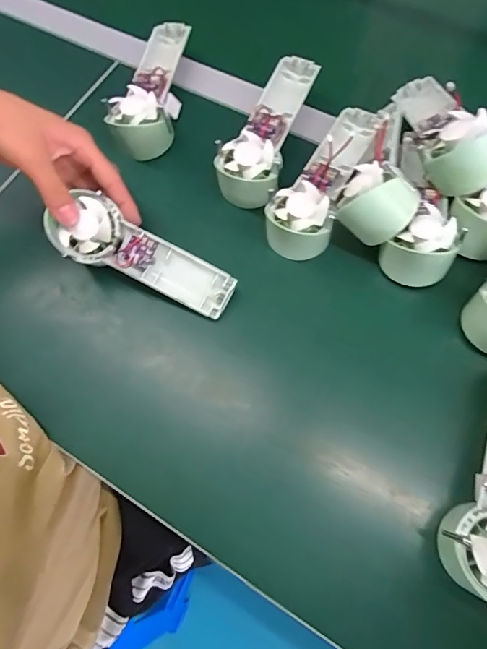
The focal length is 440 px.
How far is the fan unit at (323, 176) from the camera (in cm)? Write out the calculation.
Endpoints: (353, 107), (284, 258)
Physical size ~ 16.4 cm
Size in pixels = sqrt((353 - 284)**2 + (258 - 107)**2) = 166 px
Depth = focal length * physical size / size in pixels = 440 * 16.4 / 166 = 43.5 cm
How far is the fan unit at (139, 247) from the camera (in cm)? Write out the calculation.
Endpoints: (45, 210), (217, 319)
Physical size ~ 18.8 cm
Size in pixels = sqrt((217 - 45)**2 + (319 - 210)**2) = 204 px
Depth = focal length * physical size / size in pixels = 440 * 18.8 / 204 = 40.5 cm
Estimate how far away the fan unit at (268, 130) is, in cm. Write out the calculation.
Endpoints: (289, 56), (235, 206)
Physical size ~ 16.7 cm
Size in pixels = sqrt((289 - 235)**2 + (206 - 56)**2) = 159 px
Depth = focal length * physical size / size in pixels = 440 * 16.7 / 159 = 46.2 cm
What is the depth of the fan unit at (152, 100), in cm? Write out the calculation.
Endpoints: (159, 24), (141, 161)
Physical size ~ 15.8 cm
Size in pixels = sqrt((159 - 141)**2 + (161 - 24)**2) = 138 px
Depth = focal length * physical size / size in pixels = 440 * 15.8 / 138 = 50.4 cm
